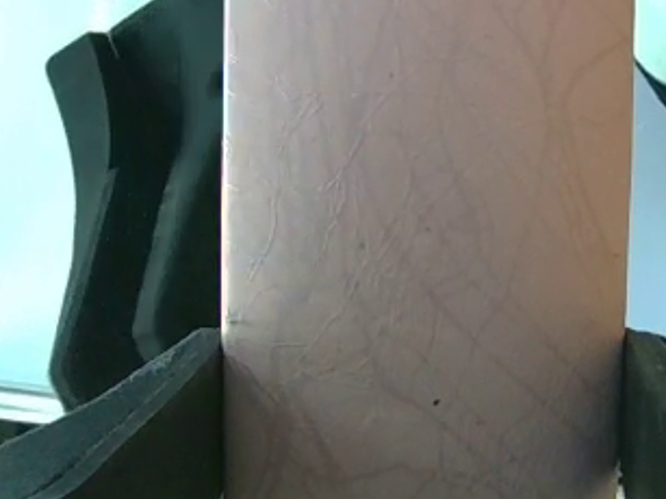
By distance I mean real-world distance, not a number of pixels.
[INFO] line length pixel (643, 215) to pixel (662, 387): 31 inches.
[INFO] measured depth of pixel (662, 387): 4 inches.
[INFO] estimated depth of pixel (120, 317): 10 inches.
[INFO] estimated depth of pixel (337, 53): 5 inches.
